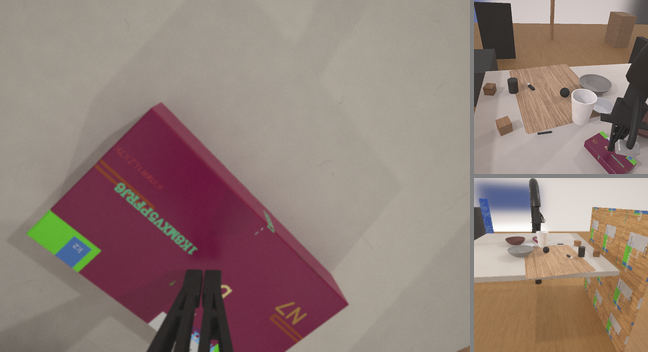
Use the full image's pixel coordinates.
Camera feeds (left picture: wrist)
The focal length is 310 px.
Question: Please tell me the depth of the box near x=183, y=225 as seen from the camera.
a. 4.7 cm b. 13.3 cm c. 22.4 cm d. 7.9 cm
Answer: b

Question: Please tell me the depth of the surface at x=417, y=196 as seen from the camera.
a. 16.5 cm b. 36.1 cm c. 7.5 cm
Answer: a

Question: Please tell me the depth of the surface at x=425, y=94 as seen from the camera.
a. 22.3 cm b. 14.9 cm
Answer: b

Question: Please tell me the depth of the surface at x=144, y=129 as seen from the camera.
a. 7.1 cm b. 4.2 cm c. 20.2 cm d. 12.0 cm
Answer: d

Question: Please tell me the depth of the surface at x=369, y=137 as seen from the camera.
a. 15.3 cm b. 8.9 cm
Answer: a

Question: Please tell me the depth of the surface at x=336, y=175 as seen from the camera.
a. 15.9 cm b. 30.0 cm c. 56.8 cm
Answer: a

